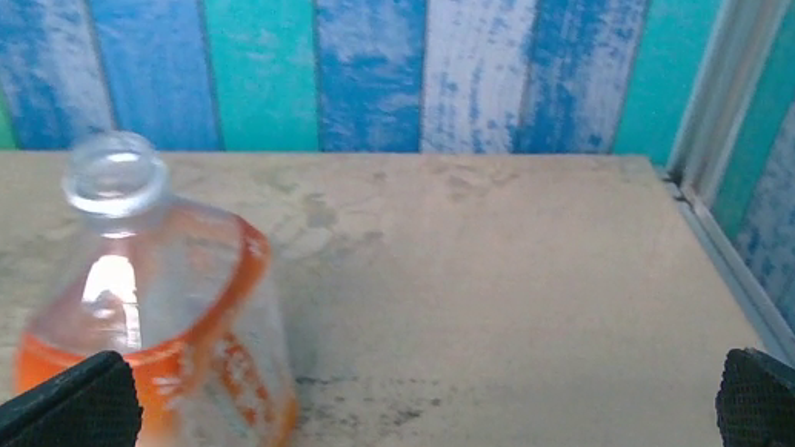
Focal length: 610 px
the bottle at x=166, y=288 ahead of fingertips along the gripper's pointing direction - 10.1 cm
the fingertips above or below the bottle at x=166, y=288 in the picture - below
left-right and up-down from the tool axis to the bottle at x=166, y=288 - 9.3 cm left; 6.2 cm down
